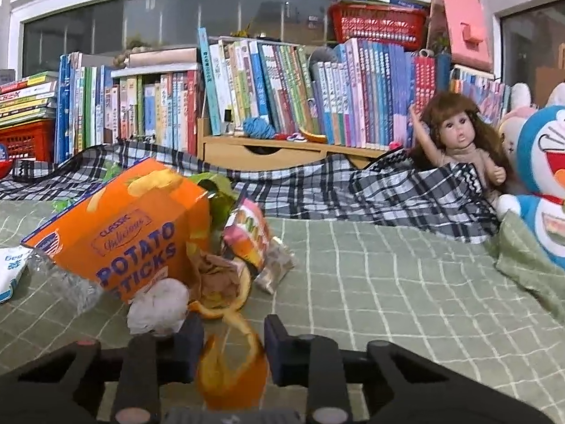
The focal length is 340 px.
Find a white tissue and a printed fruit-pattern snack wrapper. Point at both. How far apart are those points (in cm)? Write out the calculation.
White tissue: pixel (157, 308), depth ≈ 22.7 cm
Printed fruit-pattern snack wrapper: pixel (245, 234), depth ≈ 27.0 cm
Gap in the image plane ≈ 8.1 cm
Depth gap = 27.0 - 22.7 = 4.3 cm
Total distance = √(gap in the image plane² + depth gap²) = √(8.1² + 4.3²) = 9.2 cm
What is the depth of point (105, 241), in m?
0.23
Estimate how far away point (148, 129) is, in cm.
73.1
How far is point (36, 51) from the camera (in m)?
0.91
